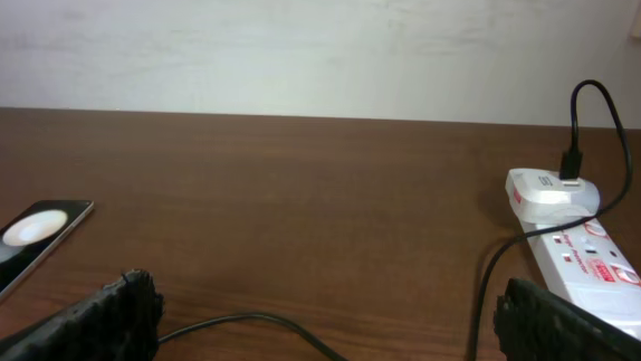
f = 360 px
Q1. Is the gripper going to be short of the phone located at column 18, row 247 even after moving 0.1 meters in the direction it points? Write 1 for yes and 0 for no.
A1. 1

Q2. How far does the phone located at column 18, row 247 sit to either side of the jaws? Use m. Answer in a sentence.
A2. Measured left/right from the fingertips, the phone located at column 18, row 247 sits 0.311 meters left.

